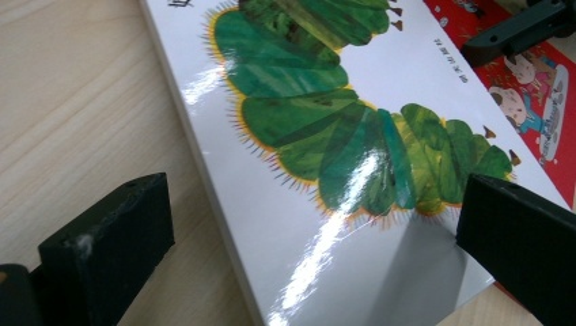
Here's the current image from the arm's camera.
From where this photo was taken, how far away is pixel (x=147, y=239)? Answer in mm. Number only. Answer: 70
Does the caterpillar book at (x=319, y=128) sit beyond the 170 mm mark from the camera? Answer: No.
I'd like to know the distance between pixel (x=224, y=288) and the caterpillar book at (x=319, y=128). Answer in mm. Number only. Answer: 62
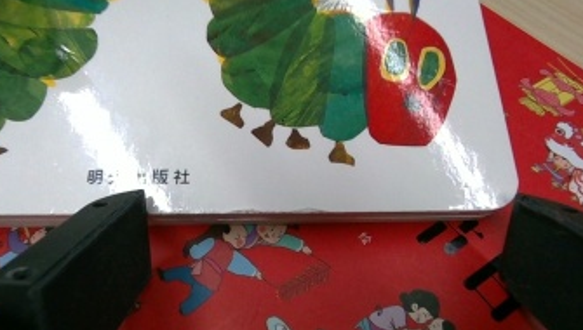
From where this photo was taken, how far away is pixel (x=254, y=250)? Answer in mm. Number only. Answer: 98
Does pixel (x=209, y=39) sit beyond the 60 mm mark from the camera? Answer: Yes.
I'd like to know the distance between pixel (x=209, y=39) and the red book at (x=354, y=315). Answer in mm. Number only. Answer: 78
